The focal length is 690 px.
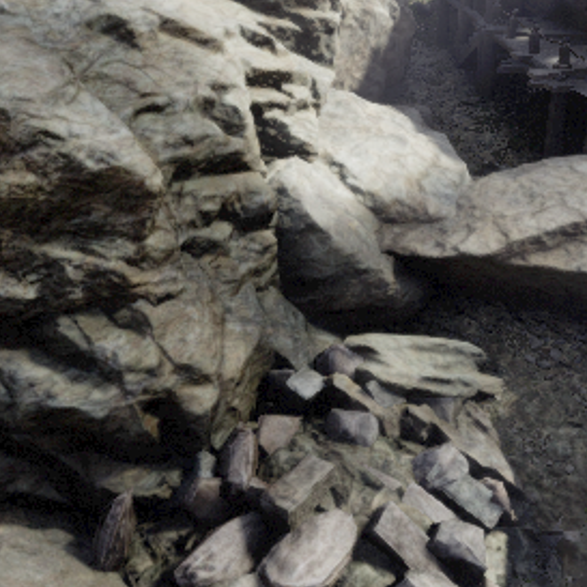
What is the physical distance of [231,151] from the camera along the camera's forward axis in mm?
11273

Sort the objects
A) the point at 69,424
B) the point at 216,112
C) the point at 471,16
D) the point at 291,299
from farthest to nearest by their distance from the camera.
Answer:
the point at 471,16, the point at 291,299, the point at 216,112, the point at 69,424

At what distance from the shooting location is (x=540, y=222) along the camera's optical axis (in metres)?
12.2

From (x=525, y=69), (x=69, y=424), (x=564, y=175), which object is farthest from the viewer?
(x=525, y=69)

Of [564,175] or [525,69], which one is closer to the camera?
[564,175]

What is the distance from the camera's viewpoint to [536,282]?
12.6 meters

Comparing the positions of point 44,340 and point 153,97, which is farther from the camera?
point 153,97

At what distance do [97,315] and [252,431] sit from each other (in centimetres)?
287

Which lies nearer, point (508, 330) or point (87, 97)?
point (87, 97)

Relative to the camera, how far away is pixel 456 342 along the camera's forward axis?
12.0 meters

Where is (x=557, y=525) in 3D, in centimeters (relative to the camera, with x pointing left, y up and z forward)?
(-371, -315, 983)

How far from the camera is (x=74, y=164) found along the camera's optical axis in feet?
28.3

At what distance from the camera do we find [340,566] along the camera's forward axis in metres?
8.52

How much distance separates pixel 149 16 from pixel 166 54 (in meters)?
0.74

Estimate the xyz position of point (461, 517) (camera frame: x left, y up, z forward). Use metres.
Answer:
(-2.29, -2.92, 9.59)

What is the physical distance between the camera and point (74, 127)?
8696 mm

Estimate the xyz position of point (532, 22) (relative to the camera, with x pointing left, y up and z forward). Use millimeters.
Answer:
(-7362, 8375, 19678)

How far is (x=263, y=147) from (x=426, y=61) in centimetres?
1301

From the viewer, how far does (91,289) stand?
928cm

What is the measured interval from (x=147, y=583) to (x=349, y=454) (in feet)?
9.66

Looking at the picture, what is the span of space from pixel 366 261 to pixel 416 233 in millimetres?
1239

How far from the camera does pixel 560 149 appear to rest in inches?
678

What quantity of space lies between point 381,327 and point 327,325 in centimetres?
116
